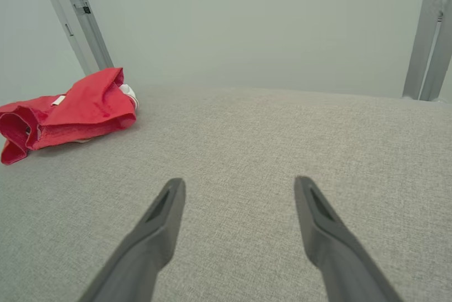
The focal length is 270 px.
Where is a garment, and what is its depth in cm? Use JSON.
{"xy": [45, 121], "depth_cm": 36.6}
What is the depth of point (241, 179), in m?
0.275
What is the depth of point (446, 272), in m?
0.174
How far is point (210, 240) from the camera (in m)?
0.226
